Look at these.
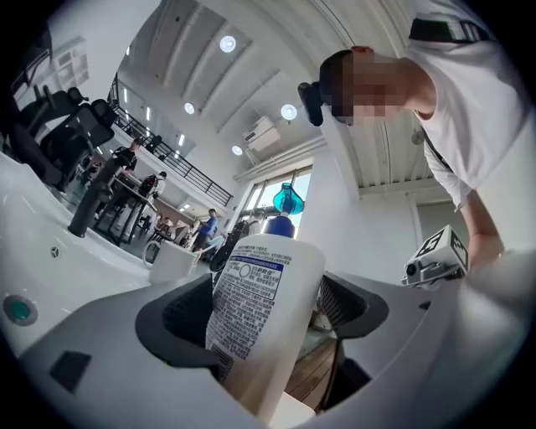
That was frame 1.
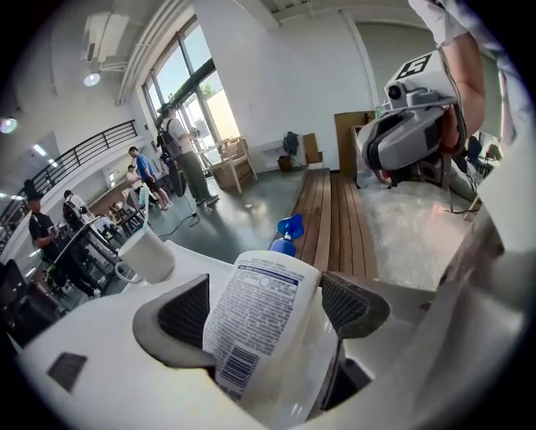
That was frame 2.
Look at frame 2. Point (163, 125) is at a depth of 1.14 m.
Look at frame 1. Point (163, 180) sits 2.37 m from the camera.
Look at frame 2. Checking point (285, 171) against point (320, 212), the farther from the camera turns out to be point (285, 171).
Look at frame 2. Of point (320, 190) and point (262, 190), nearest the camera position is point (320, 190).
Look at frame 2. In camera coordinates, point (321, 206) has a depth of 1.16 m.
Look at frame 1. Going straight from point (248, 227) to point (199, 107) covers 7.20 m.
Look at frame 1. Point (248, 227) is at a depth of 1.93 m.
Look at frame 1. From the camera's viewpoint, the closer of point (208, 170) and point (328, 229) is point (328, 229).
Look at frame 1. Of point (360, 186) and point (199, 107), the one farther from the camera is point (199, 107).
